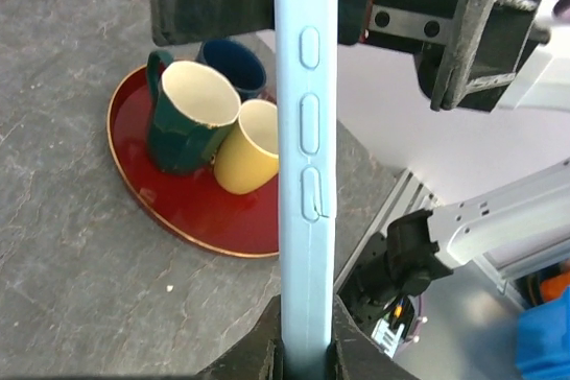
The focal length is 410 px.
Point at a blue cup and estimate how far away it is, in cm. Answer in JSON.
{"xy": [226, 55], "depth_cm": 52.7}
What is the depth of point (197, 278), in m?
0.457
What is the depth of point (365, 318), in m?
0.558
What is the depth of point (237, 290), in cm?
47.9
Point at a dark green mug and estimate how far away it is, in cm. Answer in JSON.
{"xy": [195, 101], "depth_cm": 40.8}
